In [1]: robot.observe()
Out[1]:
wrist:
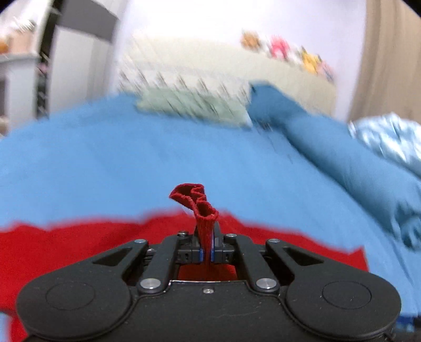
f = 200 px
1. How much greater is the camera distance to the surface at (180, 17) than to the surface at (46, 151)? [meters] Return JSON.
{"value_m": 0.743}
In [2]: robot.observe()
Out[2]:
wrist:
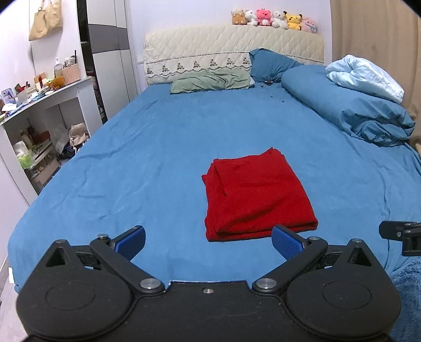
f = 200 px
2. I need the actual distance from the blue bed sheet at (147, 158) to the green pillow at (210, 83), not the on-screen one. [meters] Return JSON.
{"value_m": 0.973}
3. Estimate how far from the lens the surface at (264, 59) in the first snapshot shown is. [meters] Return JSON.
{"value_m": 1.185}
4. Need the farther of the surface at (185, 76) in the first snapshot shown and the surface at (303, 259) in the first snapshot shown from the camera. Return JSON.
{"value": "surface at (185, 76) in the first snapshot shown"}
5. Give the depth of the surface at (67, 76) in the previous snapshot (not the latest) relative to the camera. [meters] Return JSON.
{"value_m": 0.801}
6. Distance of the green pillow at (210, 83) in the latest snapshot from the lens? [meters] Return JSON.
{"value_m": 1.310}
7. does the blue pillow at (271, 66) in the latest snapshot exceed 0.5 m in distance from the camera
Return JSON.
{"value": true}
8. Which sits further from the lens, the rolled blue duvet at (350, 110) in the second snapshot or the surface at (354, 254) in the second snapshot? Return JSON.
{"value": "rolled blue duvet at (350, 110) in the second snapshot"}
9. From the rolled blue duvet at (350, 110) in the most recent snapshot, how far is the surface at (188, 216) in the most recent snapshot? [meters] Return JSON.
{"value_m": 0.745}
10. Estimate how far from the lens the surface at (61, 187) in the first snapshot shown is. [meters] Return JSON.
{"value_m": 0.277}
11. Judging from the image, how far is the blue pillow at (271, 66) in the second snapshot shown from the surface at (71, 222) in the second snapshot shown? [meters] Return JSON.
{"value_m": 1.685}
